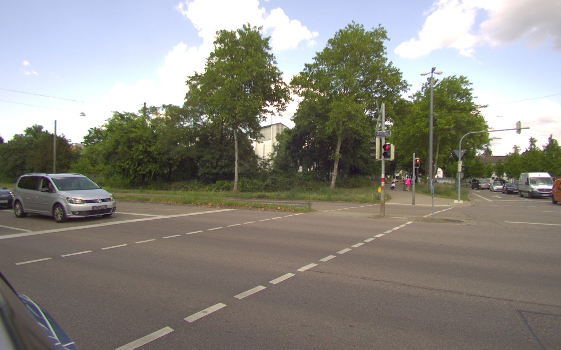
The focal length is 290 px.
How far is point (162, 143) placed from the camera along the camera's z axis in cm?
2841

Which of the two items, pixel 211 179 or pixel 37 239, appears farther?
pixel 211 179

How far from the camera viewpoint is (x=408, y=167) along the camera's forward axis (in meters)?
73.0

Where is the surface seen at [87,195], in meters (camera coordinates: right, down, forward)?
(-6.45, 0.70, 9.97)

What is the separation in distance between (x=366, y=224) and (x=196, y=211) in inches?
285

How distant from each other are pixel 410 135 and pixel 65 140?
59.9 meters

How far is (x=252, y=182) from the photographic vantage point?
30.1 m

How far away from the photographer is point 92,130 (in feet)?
219

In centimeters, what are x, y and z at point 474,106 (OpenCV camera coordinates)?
(2115, -710, 3118)

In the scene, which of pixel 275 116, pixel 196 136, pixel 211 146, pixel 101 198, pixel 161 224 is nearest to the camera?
pixel 161 224

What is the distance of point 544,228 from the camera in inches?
342

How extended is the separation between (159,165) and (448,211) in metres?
28.2

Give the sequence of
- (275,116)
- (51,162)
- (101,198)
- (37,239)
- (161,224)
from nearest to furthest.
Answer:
(37,239) < (161,224) < (101,198) < (275,116) < (51,162)

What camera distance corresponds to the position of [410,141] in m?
34.7

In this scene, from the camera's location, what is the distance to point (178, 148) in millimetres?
28915

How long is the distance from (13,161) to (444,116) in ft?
230

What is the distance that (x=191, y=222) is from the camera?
380 inches

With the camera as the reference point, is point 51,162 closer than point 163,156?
No

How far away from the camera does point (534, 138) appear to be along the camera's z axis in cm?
4025

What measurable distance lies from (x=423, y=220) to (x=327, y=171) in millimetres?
22631

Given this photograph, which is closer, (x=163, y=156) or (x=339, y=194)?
(x=339, y=194)

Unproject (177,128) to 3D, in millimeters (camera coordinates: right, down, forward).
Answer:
(-11127, -4975, 32793)

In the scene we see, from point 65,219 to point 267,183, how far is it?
20.2 m
